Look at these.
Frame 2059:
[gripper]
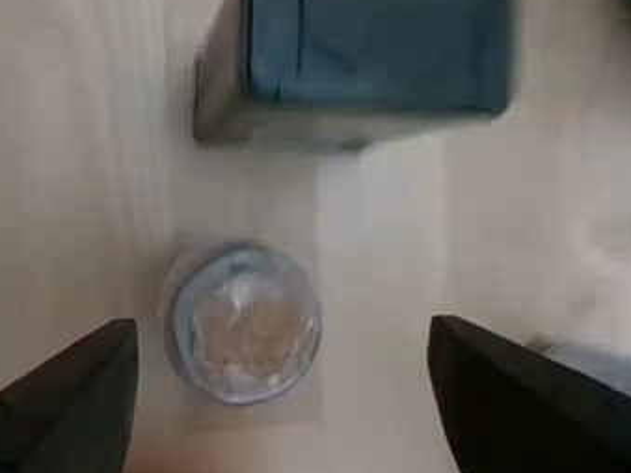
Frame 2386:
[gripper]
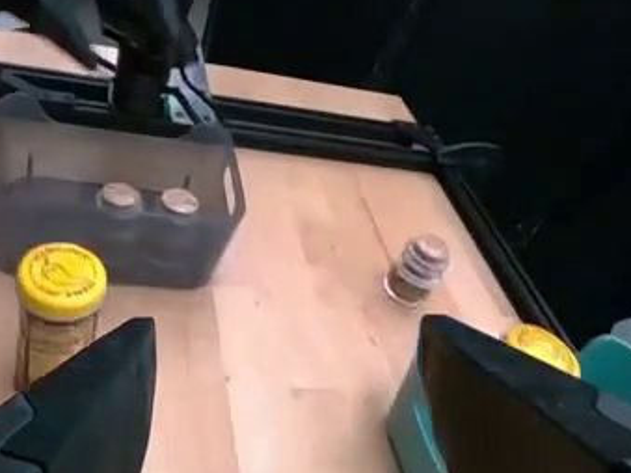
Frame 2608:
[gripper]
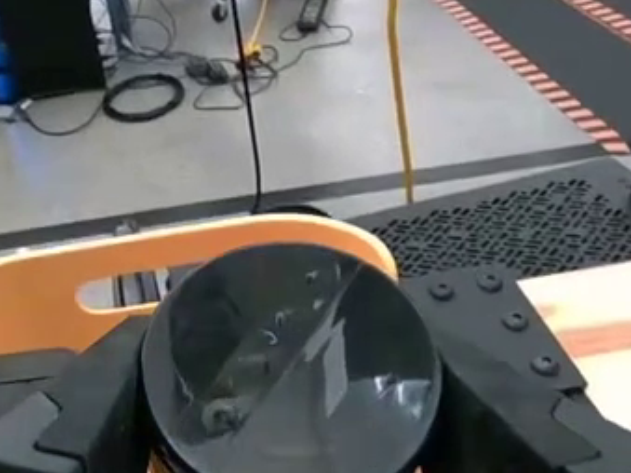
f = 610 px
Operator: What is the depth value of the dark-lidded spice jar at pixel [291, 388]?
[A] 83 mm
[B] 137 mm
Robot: [A] 83 mm
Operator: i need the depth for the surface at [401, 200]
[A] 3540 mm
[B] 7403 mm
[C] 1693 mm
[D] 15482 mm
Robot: [C] 1693 mm
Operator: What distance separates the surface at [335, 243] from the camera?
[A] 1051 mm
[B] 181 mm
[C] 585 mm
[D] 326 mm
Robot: [B] 181 mm
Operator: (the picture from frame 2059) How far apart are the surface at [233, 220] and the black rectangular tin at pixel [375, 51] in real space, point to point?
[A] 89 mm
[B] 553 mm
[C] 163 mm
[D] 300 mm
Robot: [A] 89 mm
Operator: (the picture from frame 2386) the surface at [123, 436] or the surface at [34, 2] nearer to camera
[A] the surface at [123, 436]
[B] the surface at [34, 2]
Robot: [A] the surface at [123, 436]
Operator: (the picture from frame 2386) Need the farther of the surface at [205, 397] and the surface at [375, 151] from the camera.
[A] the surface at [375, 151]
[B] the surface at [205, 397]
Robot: [A] the surface at [375, 151]
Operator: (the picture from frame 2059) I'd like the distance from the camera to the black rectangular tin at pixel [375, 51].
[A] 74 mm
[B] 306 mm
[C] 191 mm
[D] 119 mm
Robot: [D] 119 mm
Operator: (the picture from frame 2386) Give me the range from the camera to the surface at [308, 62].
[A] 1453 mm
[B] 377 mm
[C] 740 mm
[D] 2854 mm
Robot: [A] 1453 mm
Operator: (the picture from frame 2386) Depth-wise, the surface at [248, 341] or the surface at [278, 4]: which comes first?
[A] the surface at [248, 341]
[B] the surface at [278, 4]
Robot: [A] the surface at [248, 341]
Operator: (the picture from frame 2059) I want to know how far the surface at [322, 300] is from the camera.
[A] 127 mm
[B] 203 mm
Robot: [B] 203 mm
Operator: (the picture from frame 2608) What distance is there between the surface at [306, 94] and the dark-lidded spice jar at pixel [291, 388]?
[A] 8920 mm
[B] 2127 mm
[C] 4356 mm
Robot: [B] 2127 mm
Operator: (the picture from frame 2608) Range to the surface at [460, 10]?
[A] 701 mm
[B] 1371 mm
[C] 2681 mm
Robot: [C] 2681 mm
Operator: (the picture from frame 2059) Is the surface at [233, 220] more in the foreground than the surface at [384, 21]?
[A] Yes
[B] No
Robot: [B] No
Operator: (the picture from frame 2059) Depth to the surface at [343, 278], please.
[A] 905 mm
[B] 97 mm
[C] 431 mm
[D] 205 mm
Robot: [D] 205 mm
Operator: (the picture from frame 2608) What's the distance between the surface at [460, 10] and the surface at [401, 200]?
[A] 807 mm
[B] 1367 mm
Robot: [B] 1367 mm
